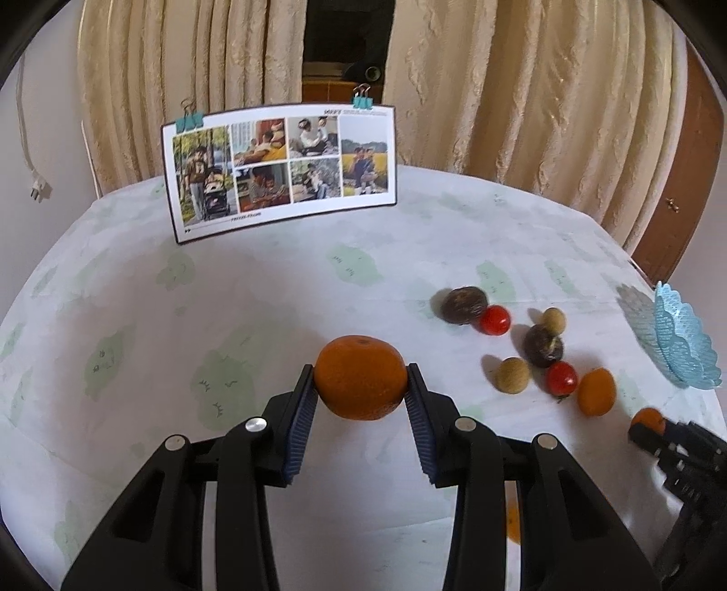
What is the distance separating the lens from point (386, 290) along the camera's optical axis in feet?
0.807

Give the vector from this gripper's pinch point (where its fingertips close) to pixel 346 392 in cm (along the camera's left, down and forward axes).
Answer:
(0.5, -0.1, -3.2)

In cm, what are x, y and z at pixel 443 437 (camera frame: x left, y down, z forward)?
(-2.4, 3.9, 7.1)

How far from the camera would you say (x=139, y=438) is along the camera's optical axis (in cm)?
12.2

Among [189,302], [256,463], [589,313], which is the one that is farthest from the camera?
[589,313]

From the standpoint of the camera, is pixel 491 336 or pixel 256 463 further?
pixel 491 336

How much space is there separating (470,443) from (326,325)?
158 millimetres

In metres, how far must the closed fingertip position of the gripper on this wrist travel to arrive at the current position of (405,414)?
0.058

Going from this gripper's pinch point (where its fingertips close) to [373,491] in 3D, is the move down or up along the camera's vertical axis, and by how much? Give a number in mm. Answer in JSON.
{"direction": "down", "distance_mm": 71}

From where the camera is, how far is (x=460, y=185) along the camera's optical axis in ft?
1.425

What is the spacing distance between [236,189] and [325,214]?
0.114 meters

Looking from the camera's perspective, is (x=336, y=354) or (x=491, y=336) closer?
(x=336, y=354)

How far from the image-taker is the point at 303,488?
126 mm

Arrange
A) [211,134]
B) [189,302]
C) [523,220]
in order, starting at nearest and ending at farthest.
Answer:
[189,302] < [211,134] < [523,220]

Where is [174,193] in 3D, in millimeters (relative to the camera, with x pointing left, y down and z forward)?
(206, -117, 243)

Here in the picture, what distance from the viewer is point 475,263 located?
0.294 m

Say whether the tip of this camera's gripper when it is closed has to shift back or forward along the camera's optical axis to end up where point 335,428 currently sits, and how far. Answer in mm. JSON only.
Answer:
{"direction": "forward", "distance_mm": 24}

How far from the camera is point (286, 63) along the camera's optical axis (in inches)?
16.05

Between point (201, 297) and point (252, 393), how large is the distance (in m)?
0.109

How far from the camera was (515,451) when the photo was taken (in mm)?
65

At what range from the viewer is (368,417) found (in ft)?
0.342

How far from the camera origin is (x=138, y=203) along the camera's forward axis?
13.38 inches

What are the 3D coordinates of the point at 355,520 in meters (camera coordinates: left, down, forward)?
(0.003, 0.118, 0.115)

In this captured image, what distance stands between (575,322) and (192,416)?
0.362 m

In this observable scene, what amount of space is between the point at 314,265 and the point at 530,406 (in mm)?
224

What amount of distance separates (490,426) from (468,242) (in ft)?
0.758

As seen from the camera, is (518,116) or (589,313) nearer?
(589,313)
